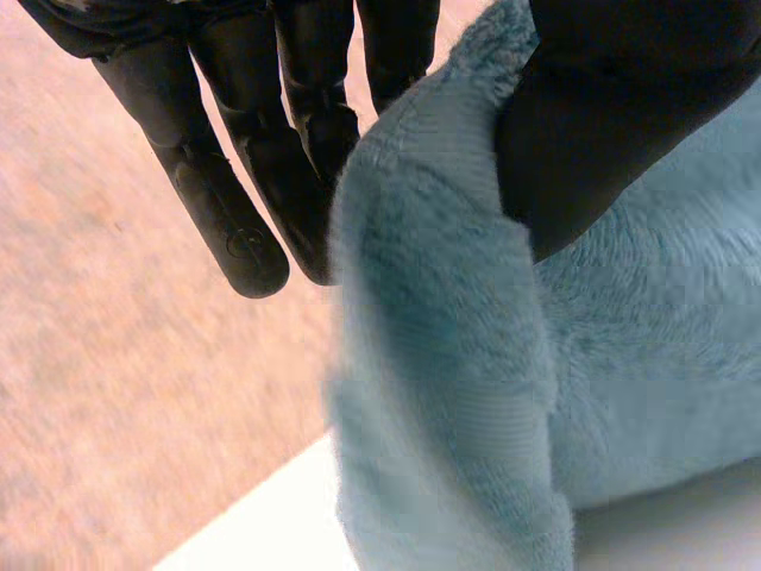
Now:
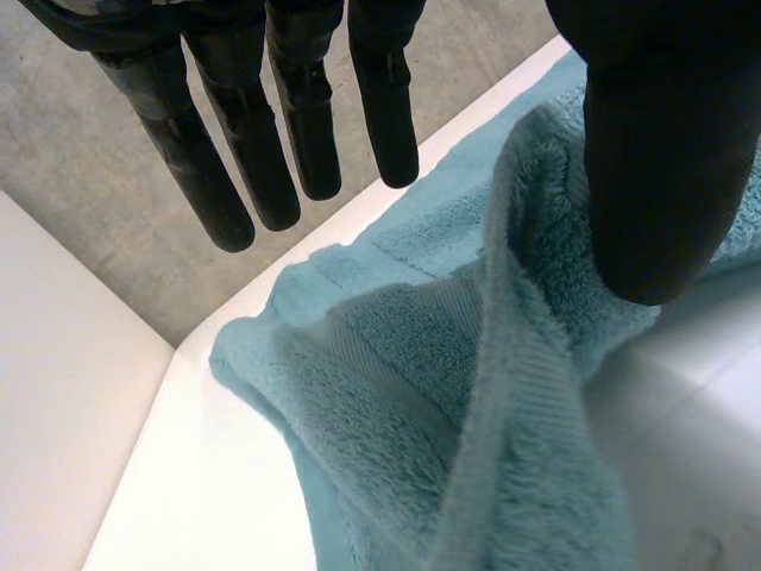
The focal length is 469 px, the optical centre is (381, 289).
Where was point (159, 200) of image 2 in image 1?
[73, 475]
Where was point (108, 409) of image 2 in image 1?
out of view
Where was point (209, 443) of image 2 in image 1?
out of view
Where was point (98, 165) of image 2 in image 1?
[13, 440]
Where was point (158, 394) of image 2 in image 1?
out of view
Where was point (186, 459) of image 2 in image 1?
out of view
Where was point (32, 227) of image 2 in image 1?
out of view
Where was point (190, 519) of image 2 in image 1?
out of view
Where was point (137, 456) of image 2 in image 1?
out of view
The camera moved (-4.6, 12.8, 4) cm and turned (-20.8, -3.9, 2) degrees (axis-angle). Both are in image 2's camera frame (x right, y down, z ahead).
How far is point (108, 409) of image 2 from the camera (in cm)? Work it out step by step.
In image 1: out of view, so can't triangulate
Depth ≈ 41.4 cm
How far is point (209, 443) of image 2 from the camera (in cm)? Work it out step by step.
In image 1: out of view, so can't triangulate
Depth ≈ 29.6 cm
